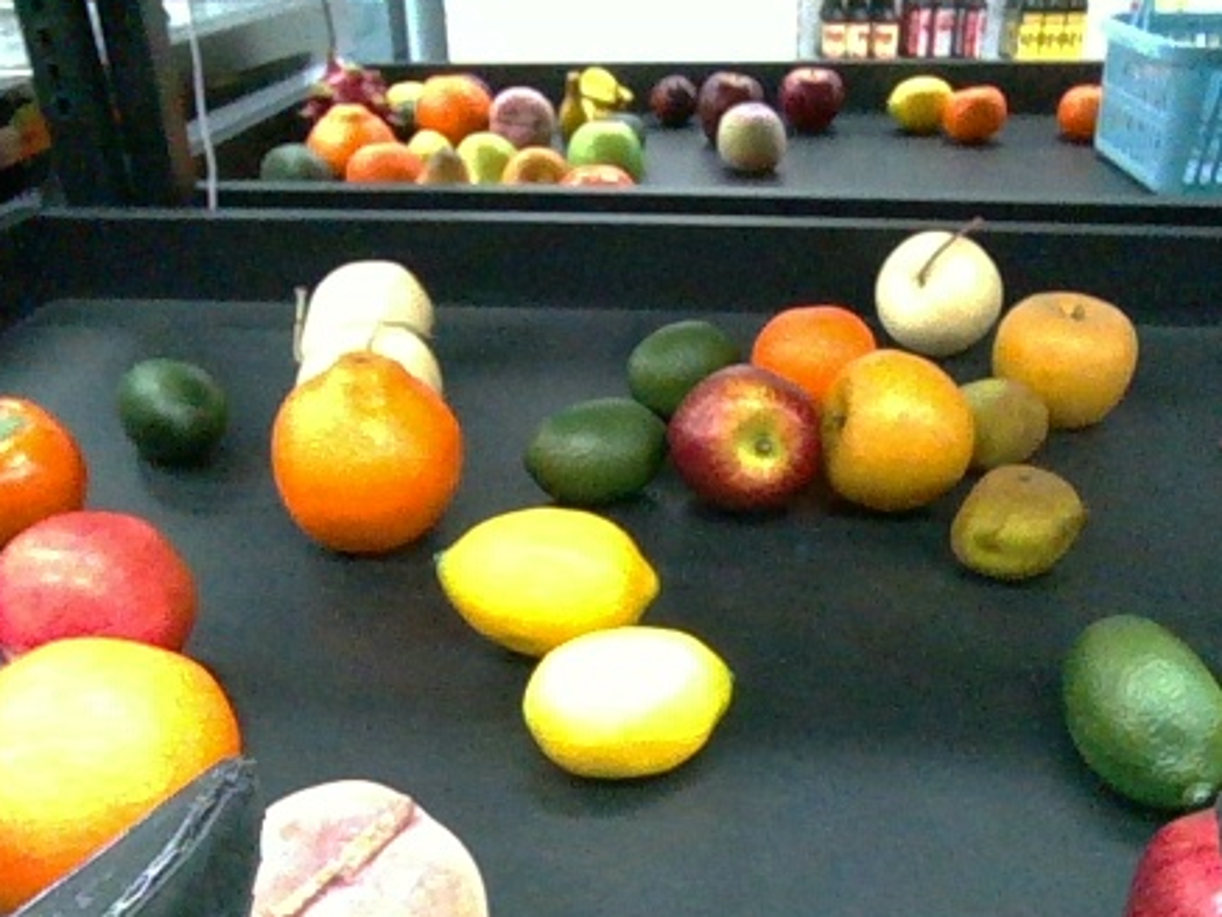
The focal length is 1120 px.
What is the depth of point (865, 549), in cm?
60.3
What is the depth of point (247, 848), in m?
0.097
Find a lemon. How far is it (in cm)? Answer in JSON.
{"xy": [627, 703], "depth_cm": 43.7}
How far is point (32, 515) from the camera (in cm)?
57.6
